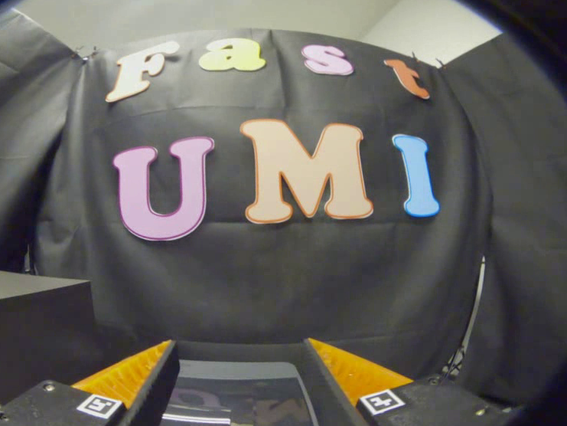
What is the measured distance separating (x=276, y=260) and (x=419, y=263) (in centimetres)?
41.5

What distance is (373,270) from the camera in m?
0.617

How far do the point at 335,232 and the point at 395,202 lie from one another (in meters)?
0.207

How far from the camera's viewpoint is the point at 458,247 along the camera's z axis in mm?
651

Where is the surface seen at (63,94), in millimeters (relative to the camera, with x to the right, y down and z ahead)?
(-741, -538, 529)

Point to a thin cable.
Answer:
(469, 324)

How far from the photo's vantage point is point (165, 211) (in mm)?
580

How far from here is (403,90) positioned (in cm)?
72.9

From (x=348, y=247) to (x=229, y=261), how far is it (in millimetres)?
298

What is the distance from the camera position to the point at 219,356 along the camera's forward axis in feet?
1.756

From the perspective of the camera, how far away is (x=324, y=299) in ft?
1.935

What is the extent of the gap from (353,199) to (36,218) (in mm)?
953

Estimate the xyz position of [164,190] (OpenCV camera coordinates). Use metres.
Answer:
(-0.298, -0.073, 0.587)

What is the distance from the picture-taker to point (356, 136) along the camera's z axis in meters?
0.658

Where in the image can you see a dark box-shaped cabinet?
(10, 324)

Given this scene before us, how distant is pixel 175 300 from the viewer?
548mm

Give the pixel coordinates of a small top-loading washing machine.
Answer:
(239, 424)
